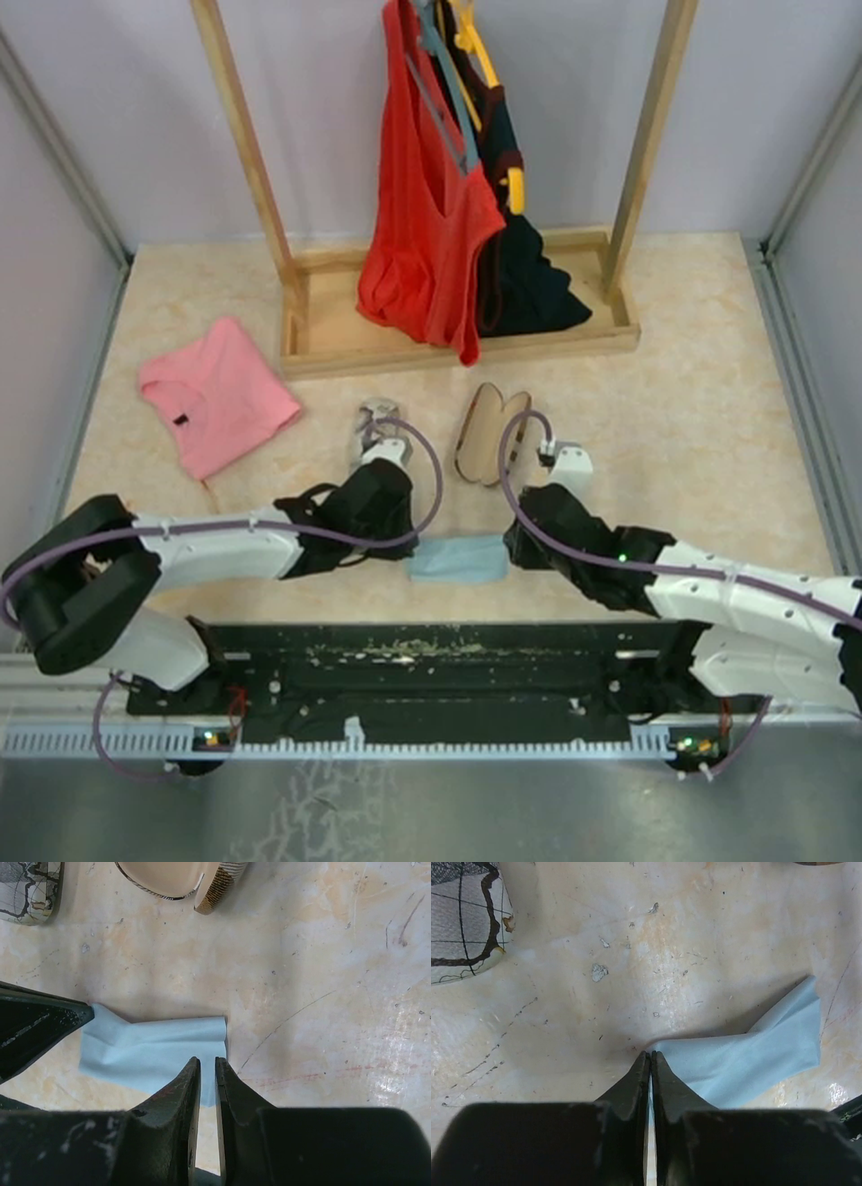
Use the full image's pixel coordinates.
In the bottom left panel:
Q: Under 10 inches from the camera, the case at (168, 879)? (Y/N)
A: Y.
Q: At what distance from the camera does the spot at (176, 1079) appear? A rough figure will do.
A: ~4 inches.
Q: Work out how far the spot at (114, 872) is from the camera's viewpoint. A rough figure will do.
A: ~8 inches.
